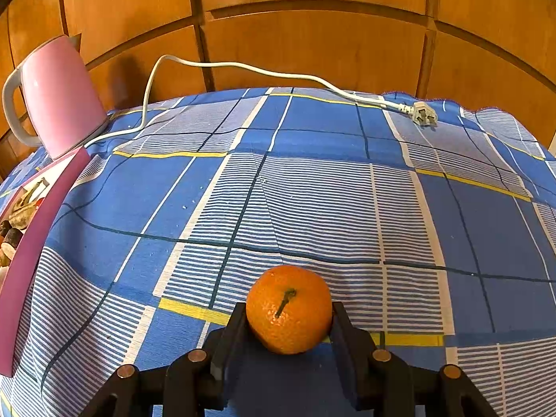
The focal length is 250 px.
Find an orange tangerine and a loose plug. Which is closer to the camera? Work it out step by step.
Orange tangerine: at (288, 309), depth ≈ 9.6 cm
Loose plug: at (422, 116), depth ≈ 25.1 cm
Depths: 9.6 < 25.1
Answer: orange tangerine
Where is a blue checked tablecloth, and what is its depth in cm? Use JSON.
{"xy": [333, 197], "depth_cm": 17.5}
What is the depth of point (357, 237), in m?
0.15
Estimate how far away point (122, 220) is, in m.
0.17
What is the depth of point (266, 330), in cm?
9.7
